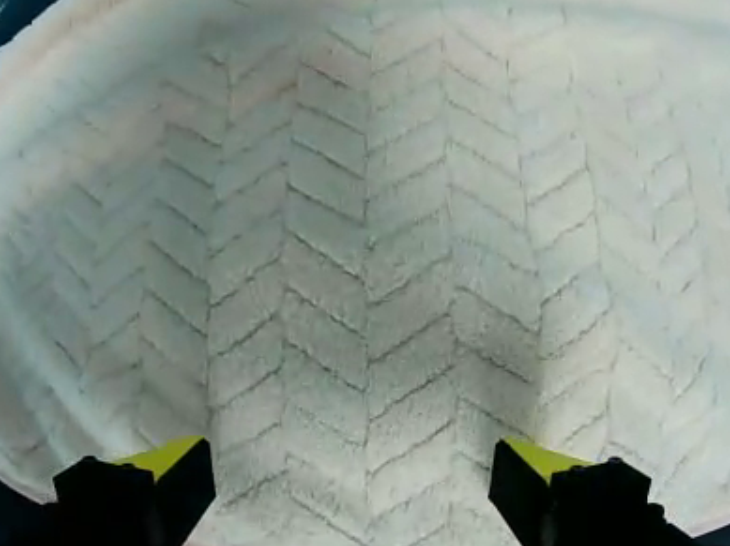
Tell me how far into the scene point (462, 171) sits, measured from the camera. (Unit: metres)
0.119 metres
Has point (117, 342) got more than 0.077 metres of space between it and the camera?
Yes
Can you tell if point (74, 293) is more than 0.07 metres away from the camera?
Yes
